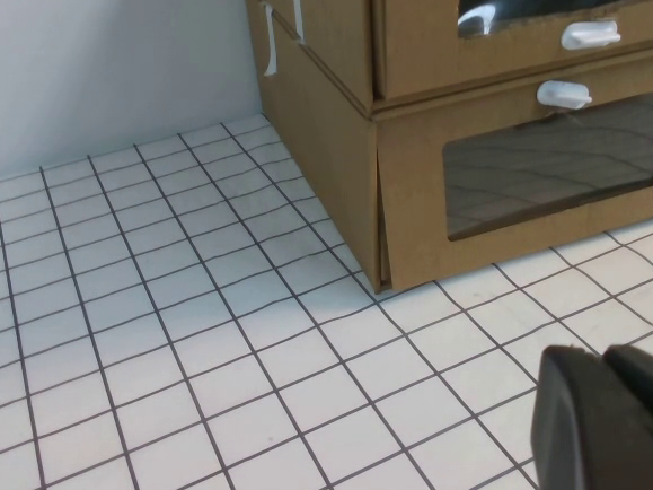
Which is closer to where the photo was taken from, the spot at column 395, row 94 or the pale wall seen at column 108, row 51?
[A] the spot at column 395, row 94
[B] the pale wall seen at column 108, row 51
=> [A] the spot at column 395, row 94
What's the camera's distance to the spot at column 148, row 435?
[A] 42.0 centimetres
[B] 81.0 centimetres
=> [A] 42.0 centimetres
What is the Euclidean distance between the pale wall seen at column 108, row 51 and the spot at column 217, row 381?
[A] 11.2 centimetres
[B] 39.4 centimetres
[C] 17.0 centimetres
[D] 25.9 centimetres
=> [B] 39.4 centimetres
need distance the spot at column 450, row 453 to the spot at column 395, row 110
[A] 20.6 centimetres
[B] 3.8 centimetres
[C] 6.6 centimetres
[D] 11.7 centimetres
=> [A] 20.6 centimetres
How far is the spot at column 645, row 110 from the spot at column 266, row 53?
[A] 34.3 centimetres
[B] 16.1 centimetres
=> [A] 34.3 centimetres
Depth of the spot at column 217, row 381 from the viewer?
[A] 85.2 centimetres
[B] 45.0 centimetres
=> [B] 45.0 centimetres
